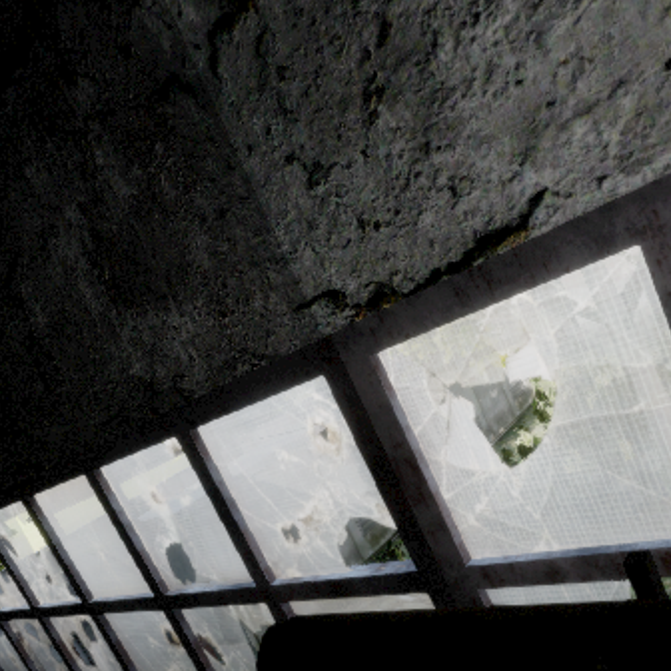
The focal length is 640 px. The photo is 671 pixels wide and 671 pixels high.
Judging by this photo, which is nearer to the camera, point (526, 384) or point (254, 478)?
point (254, 478)

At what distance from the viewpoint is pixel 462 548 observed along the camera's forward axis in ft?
9.07

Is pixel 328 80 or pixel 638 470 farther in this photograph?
pixel 638 470

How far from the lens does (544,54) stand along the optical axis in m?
1.98

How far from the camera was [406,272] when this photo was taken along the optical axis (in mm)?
2471

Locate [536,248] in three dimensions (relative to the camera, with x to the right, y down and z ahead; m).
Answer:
(0.68, -0.28, 2.18)

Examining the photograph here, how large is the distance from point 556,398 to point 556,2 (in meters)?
21.1

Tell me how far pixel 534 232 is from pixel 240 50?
1.34 meters

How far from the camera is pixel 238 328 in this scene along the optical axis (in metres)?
3.14

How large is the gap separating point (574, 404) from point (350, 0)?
18.0 metres

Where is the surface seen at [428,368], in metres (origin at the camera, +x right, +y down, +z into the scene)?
(2.75, 1.05, 18.57)

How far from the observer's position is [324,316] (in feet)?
9.14

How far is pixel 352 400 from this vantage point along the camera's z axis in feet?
9.45

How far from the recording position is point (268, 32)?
8.42ft

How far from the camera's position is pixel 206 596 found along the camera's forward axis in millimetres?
4222

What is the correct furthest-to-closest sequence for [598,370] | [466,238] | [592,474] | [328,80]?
[598,370] → [592,474] → [328,80] → [466,238]

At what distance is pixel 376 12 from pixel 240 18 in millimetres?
600

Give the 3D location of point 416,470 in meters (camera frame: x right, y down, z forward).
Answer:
(0.36, 0.61, 2.76)

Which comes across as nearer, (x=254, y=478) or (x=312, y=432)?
(x=254, y=478)

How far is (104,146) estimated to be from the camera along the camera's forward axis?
3.33 meters

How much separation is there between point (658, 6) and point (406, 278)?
1104mm

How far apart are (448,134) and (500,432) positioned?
62.5 ft

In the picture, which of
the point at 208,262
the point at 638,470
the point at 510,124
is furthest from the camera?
the point at 638,470
